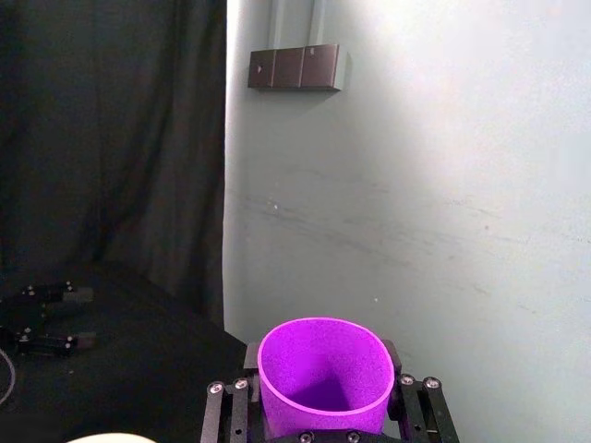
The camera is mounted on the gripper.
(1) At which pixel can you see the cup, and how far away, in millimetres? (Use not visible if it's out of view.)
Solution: [322, 374], 159 millimeters
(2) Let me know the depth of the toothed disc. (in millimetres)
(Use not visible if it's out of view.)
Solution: not visible
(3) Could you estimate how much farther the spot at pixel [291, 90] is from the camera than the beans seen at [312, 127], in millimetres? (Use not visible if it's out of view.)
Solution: not visible
